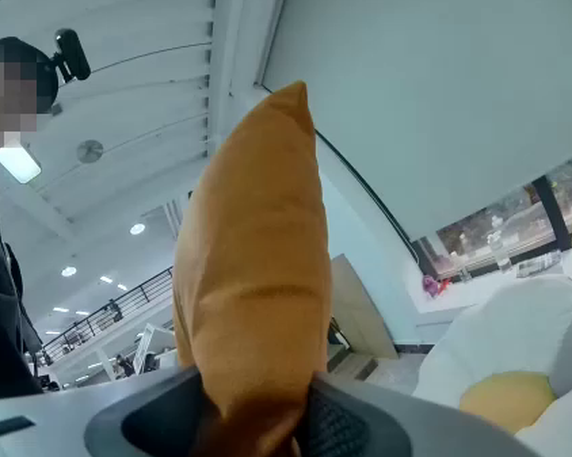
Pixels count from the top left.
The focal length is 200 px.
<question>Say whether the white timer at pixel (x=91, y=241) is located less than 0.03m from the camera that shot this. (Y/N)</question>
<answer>The camera can't see the white timer from here.</answer>
<question>depth check: point (x=334, y=189) beyond the cushion at pixel (x=254, y=281)? (Y/N)</question>
<answer>Y</answer>
